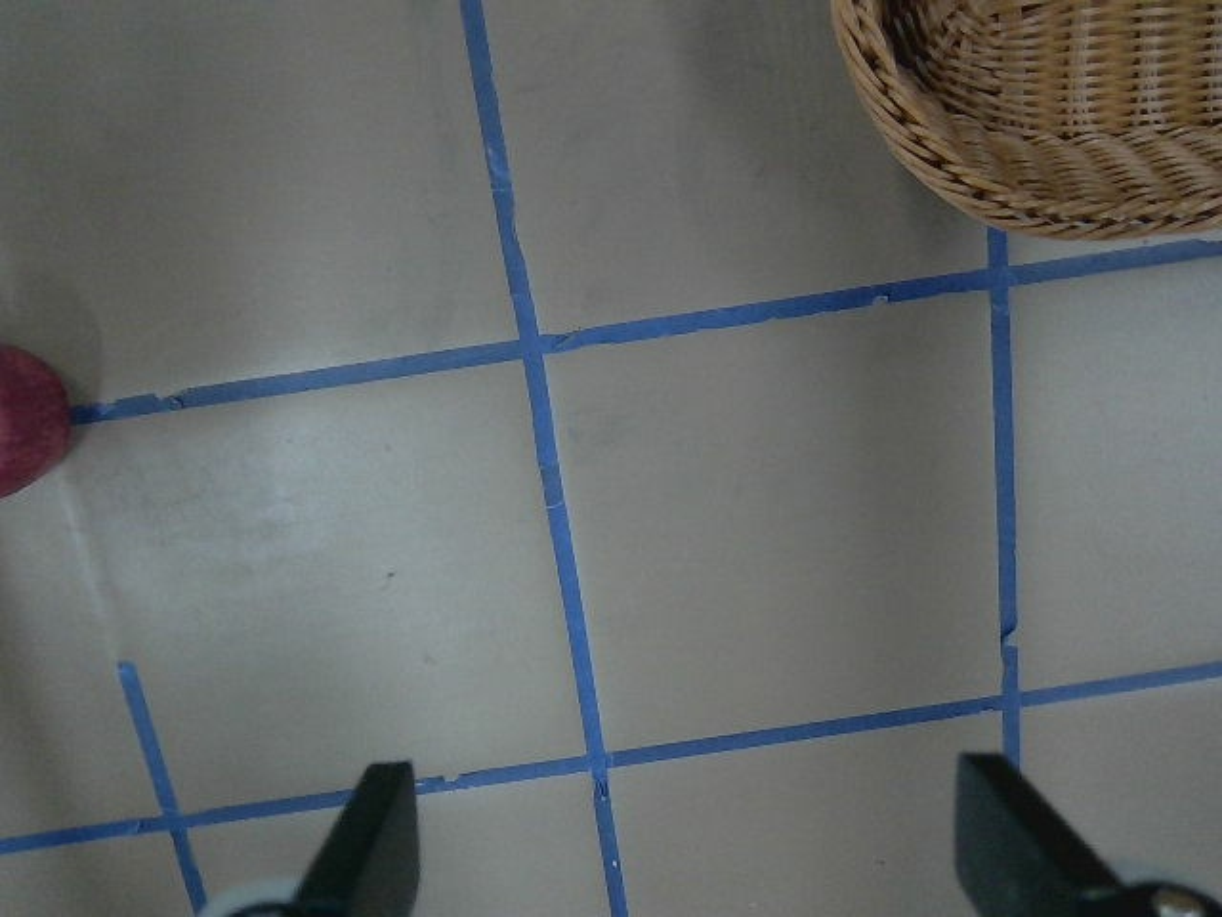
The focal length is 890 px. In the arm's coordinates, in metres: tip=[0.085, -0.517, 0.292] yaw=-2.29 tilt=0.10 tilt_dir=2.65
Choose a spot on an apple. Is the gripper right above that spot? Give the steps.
Apple: pixel (31, 390)
Spot straight below the gripper: (625, 449)
Offset right in the image ≈ -0.277 m
Offset up in the image ≈ 0.040 m
Image right, in the arm's axes = (cos(yaw), sin(yaw)) = (cos(-2.29), sin(-2.29)) = (-0.659, -0.752)
Image up, in the arm's axes = (-sin(yaw), cos(yaw)) = (0.752, -0.659)
Move = offset right × image right + offset up × image up = -0.277 × (-0.659, -0.752) + 0.040 × (0.752, -0.659) = (0.213, 0.182) m
New position = tip + move = (0.085, -0.517) + (0.213, 0.182) = (0.298, -0.335) m
Length of the move = √(0.213² + 0.182²) = 0.280 m
Lined up (within 0.02 m)? 0.280 ≥ 0.02, so no
